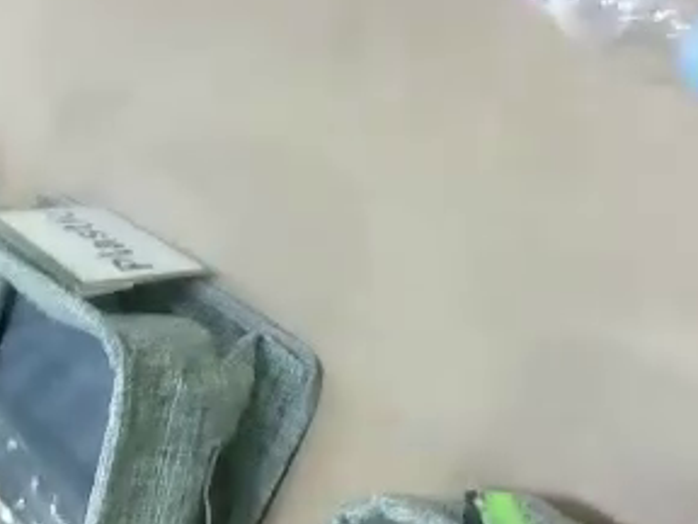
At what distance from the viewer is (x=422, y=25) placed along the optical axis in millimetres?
407

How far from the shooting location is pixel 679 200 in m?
0.32

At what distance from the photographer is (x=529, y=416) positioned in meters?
0.34

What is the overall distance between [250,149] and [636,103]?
208 millimetres

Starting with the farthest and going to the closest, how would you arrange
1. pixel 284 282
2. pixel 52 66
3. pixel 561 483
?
pixel 52 66
pixel 284 282
pixel 561 483

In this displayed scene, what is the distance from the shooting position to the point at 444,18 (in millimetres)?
400

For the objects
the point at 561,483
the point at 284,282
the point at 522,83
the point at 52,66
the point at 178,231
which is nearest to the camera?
the point at 561,483

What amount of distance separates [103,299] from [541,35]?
0.24 metres

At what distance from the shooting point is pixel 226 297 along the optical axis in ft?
1.44

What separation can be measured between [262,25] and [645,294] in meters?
0.26

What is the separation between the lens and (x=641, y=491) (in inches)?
11.90

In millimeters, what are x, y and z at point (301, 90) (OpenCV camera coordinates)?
(-23, -88, 445)

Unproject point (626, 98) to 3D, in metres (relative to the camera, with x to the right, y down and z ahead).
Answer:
(0.113, -0.065, 0.338)

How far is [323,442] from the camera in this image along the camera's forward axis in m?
0.39

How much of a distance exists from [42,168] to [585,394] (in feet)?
1.35

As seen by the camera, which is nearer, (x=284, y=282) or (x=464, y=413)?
(x=464, y=413)

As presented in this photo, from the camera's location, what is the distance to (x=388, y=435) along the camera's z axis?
37.1 centimetres

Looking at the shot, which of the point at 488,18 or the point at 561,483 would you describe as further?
the point at 488,18

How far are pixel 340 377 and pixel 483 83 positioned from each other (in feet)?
0.48

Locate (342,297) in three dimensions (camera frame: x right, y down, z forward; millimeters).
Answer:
(-3, 16, 402)

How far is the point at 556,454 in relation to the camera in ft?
1.07

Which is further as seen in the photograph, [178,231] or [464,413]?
[178,231]

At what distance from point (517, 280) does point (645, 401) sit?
74 millimetres
